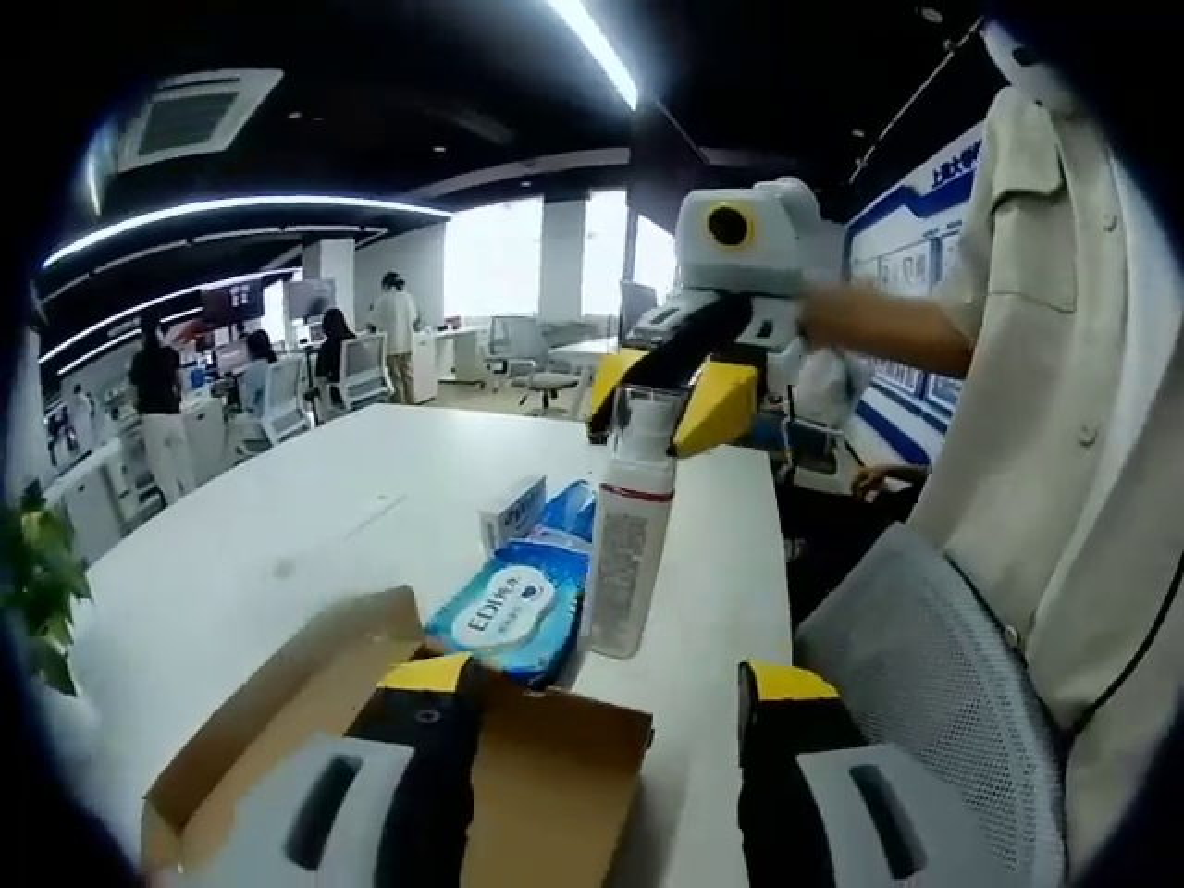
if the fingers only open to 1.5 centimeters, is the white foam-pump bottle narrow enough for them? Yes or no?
No.
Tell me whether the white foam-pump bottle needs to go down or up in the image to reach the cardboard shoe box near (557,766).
down
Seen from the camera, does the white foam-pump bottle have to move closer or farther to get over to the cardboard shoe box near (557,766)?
farther
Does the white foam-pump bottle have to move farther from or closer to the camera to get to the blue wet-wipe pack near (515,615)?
farther
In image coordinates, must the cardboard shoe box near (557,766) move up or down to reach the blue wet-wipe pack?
up
